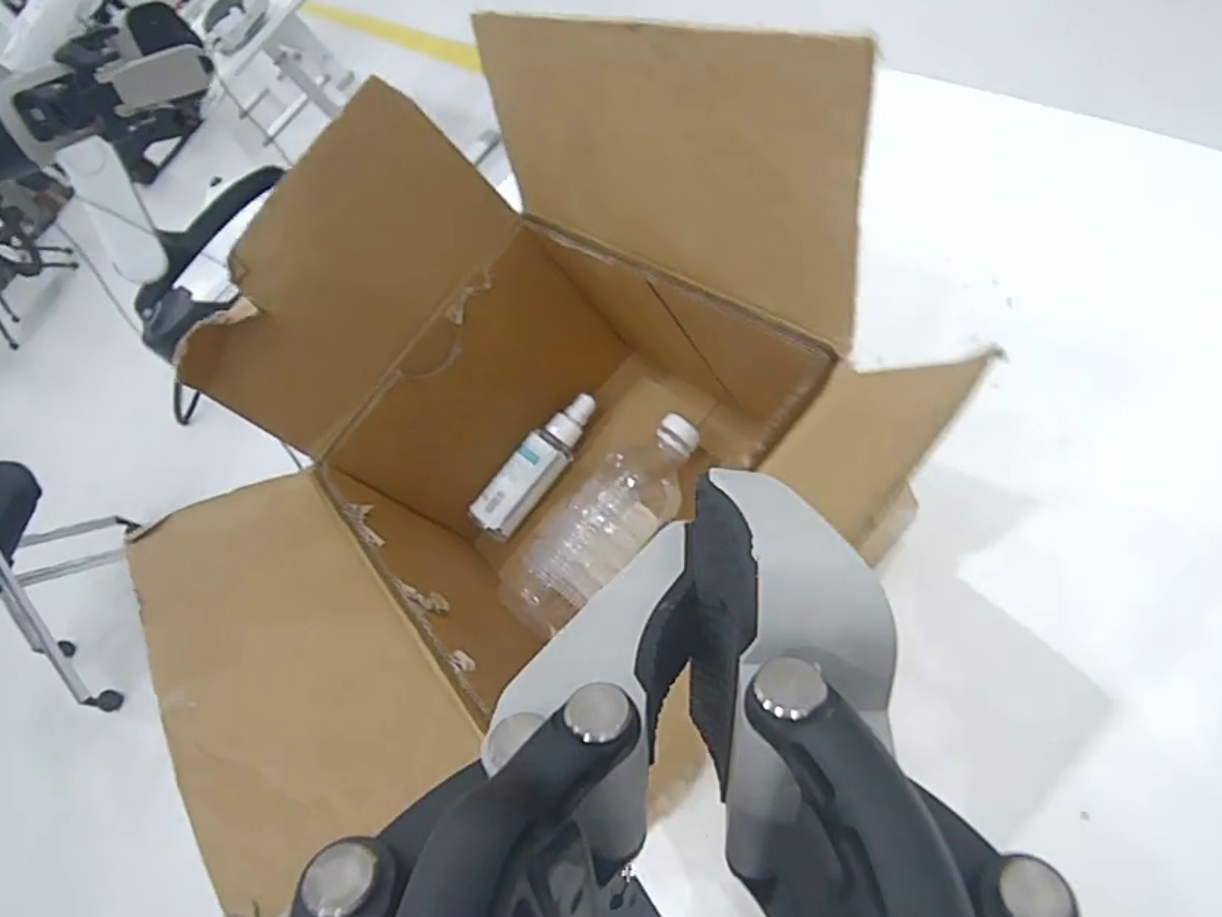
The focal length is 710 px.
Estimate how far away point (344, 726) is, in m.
0.327
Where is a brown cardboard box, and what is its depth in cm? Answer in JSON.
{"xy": [336, 642], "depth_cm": 36.6}
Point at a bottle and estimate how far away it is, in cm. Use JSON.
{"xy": [531, 471], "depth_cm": 56.4}
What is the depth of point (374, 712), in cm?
33.3
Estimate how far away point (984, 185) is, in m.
0.507
